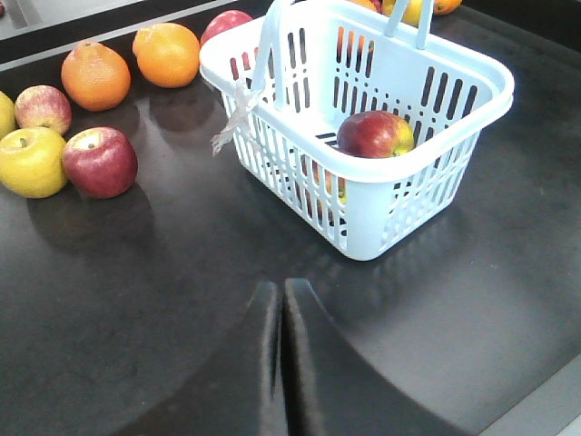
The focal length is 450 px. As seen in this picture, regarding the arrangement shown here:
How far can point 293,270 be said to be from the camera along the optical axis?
44.6 centimetres

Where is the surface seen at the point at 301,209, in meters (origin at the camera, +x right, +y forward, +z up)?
(0.023, 0.466, -0.010)

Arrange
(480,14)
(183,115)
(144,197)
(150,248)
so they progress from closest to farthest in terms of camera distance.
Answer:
(150,248) < (144,197) < (183,115) < (480,14)

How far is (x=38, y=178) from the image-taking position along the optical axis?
514 mm

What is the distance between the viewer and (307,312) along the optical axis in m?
0.10

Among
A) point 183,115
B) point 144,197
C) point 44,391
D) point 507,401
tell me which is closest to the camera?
point 507,401

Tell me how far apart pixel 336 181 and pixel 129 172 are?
26.8 cm

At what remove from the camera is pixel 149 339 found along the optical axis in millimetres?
406

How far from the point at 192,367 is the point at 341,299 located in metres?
0.14

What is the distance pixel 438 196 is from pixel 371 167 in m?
0.15

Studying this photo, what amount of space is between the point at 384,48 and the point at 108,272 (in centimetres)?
37.4

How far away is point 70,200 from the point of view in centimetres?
54.3

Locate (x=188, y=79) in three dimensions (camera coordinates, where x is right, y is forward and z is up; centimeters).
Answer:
(-13.9, 68.5, 18.4)

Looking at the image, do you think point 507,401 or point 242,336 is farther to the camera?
point 507,401

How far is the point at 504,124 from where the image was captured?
22.87 inches

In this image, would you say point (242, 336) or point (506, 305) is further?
point (506, 305)

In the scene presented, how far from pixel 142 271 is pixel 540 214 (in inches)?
16.45

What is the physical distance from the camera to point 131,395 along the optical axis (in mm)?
372

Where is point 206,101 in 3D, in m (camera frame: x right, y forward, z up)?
(-0.110, 0.676, 0.149)

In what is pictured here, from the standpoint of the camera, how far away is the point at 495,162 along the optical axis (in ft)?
1.75

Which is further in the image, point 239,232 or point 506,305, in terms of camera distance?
point 239,232

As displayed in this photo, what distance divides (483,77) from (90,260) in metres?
0.43

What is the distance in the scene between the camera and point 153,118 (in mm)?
654
